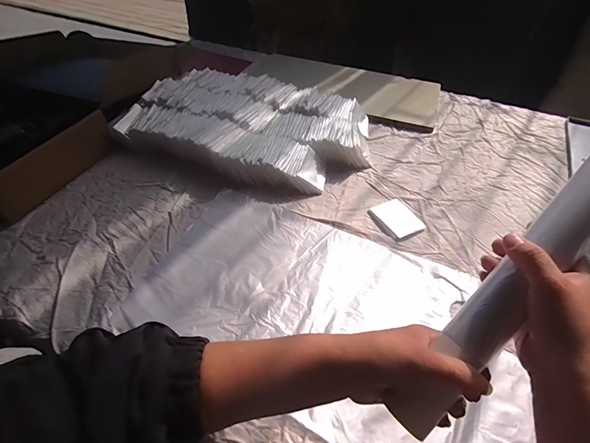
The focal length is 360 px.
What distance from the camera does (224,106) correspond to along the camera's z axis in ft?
2.472

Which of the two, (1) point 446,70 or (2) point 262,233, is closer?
(2) point 262,233

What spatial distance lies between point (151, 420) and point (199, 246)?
1.165 ft

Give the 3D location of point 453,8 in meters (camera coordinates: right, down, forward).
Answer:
(0.706, -0.952, 1.589)

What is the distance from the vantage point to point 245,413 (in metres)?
0.284

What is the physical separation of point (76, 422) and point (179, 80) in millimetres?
771

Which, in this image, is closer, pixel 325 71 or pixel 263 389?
pixel 263 389

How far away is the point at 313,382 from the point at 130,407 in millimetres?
131

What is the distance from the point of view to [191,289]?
20.93 inches

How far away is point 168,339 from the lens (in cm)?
28.8

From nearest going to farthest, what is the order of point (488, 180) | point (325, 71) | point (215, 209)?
point (215, 209) < point (488, 180) < point (325, 71)

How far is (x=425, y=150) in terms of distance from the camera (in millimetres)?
783

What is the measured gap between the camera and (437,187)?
2.306 ft

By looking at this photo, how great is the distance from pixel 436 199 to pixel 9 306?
0.722 m

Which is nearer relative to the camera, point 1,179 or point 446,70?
point 1,179

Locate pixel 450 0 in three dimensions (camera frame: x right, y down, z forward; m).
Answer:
(0.675, -0.959, 1.544)

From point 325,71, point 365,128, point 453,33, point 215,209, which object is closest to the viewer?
point 215,209

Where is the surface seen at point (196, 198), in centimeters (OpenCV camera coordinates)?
(-18.5, -4.3, 66.7)

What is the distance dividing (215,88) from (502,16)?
1446mm

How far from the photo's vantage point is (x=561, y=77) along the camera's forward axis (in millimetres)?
1208

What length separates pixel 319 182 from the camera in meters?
0.686

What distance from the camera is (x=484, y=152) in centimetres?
77.9

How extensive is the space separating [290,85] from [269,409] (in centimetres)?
70.8
